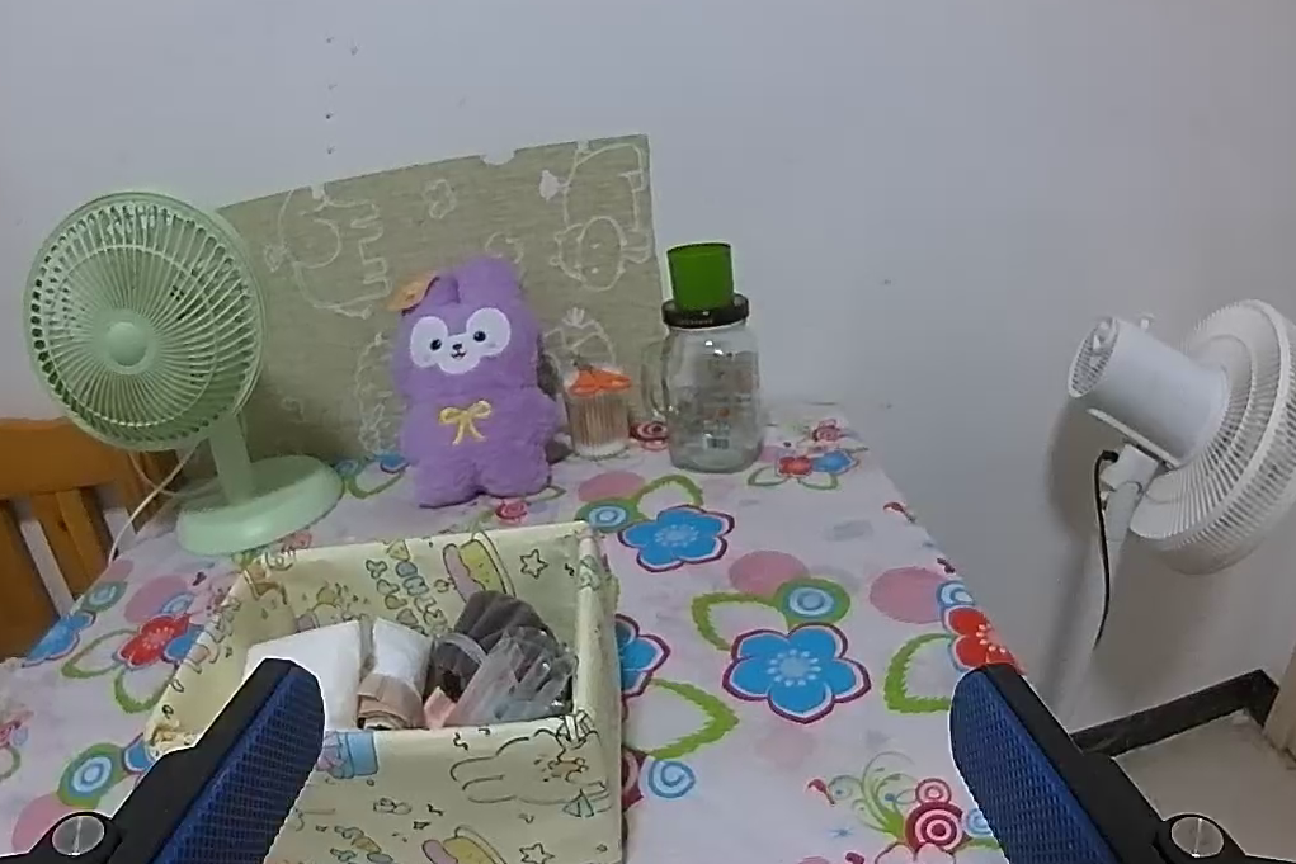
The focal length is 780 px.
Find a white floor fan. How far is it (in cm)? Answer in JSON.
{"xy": [1223, 418], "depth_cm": 59.4}
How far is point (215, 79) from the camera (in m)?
0.631
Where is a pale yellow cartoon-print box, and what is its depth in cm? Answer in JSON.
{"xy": [496, 801], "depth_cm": 27.9}
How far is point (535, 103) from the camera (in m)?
0.670
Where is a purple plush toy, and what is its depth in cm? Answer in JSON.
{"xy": [482, 423], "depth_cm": 64.3}
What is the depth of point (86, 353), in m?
0.499
